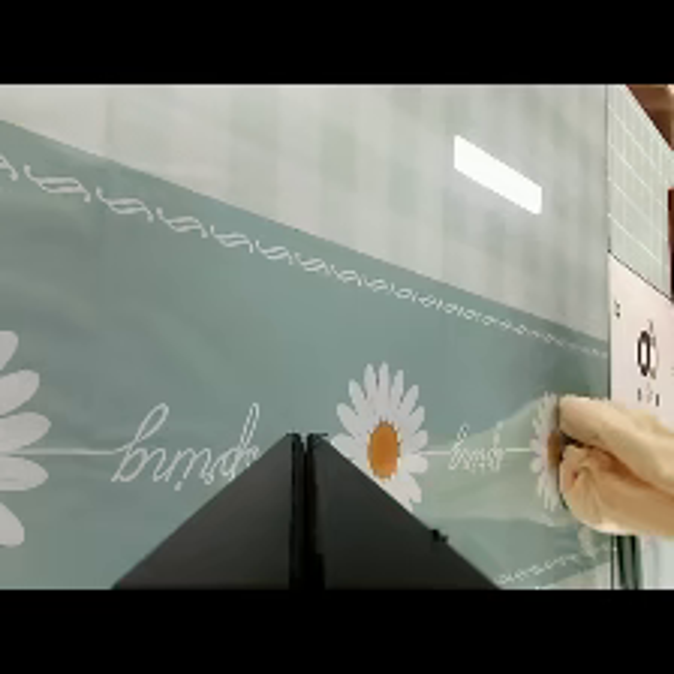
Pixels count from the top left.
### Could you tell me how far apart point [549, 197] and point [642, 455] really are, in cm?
~28.0 cm

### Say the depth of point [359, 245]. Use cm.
48.6 cm from the camera.

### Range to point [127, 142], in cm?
I'd say 34.1 cm.

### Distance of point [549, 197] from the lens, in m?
Depth: 0.762 m.

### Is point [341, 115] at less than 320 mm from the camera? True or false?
false

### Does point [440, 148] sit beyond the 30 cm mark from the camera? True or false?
true

